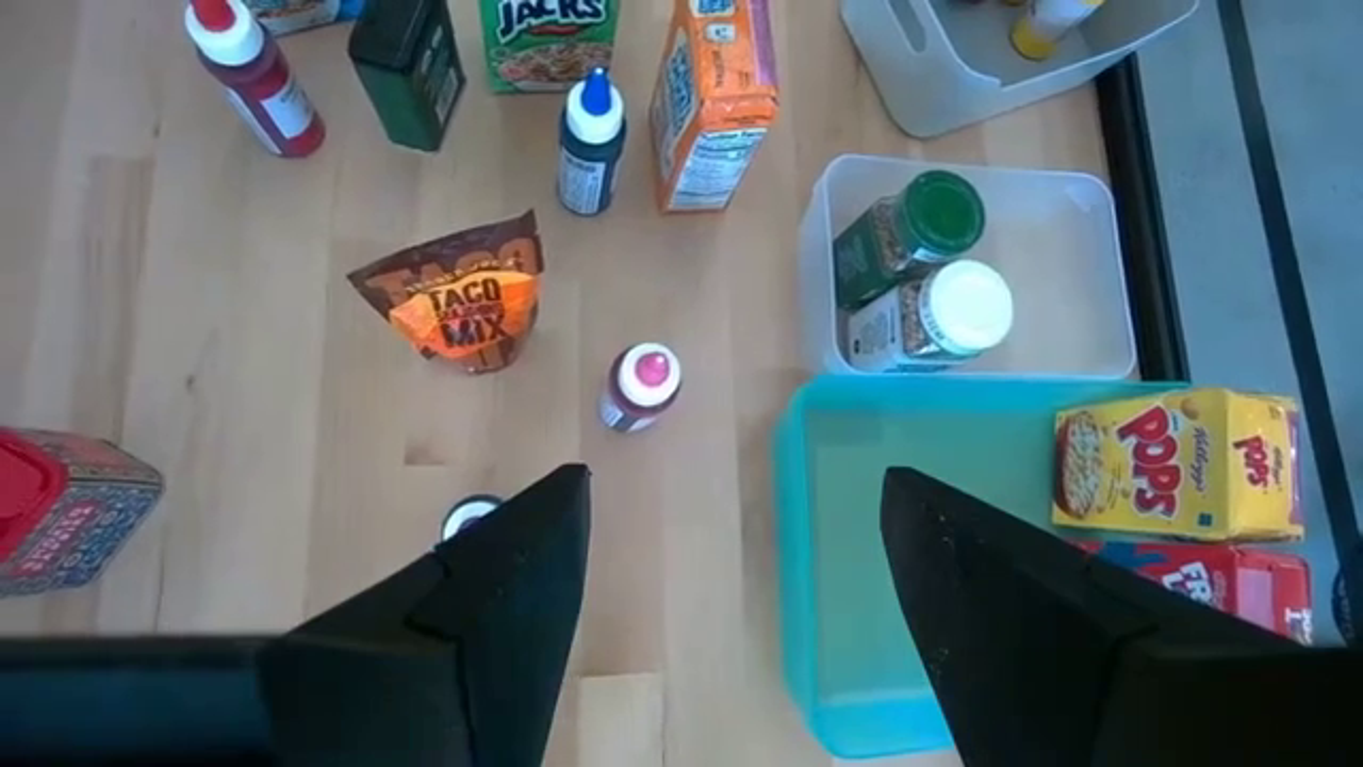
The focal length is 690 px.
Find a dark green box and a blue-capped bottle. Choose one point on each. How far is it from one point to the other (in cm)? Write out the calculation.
Dark green box: at (405, 54), depth ≈ 33.5 cm
Blue-capped bottle: at (593, 109), depth ≈ 32.9 cm
Offset across the image ≈ 9.7 cm
Depth offset = 33.5 - 32.9 = 0.6 cm
Straight-line distance = √(offset across the image² + depth offset²) = √(9.7² + 0.6²) = 9.7 cm
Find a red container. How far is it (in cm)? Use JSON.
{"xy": [77, 488], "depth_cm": 28.8}
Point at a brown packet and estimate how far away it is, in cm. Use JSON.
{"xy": [452, 288], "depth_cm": 31.4}
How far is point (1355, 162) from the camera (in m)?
1.699
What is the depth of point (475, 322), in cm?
34.4
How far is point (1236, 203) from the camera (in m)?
1.603
